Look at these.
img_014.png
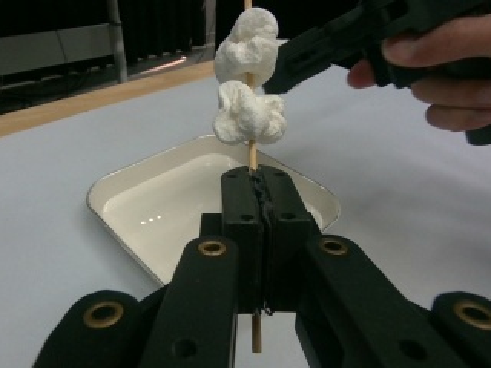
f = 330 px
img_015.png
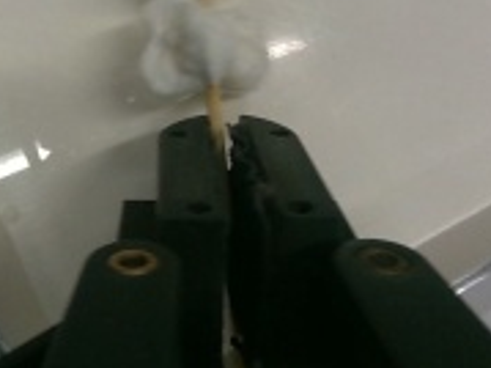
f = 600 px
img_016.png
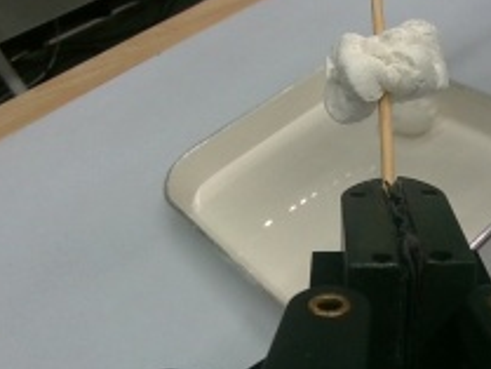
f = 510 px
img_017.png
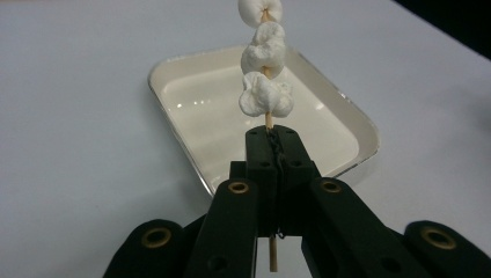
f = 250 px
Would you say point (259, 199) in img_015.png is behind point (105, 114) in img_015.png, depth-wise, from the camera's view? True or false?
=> false
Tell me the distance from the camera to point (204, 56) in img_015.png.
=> 9.6 cm
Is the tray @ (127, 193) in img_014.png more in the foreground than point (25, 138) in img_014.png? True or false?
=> true
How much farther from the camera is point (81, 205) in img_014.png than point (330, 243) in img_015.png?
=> 18.0 cm
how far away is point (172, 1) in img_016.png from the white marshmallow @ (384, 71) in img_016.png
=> 213.2 cm
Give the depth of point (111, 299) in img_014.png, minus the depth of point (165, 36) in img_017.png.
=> -20.0 cm
